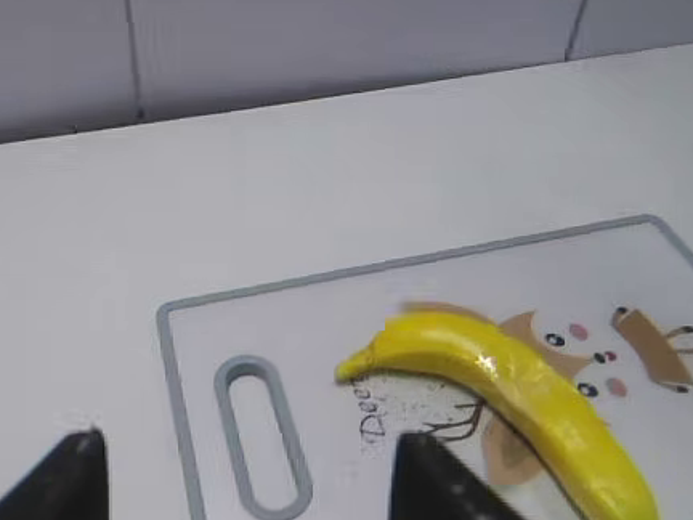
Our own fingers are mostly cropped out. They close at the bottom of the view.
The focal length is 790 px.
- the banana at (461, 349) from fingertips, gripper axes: 12.6 centimetres to the right, 12.3 centimetres down, 31.2 centimetres forward
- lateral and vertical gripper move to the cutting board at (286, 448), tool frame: 2.5 centimetres to the right, 17.4 centimetres down
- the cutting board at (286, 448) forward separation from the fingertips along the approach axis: 28.8 centimetres
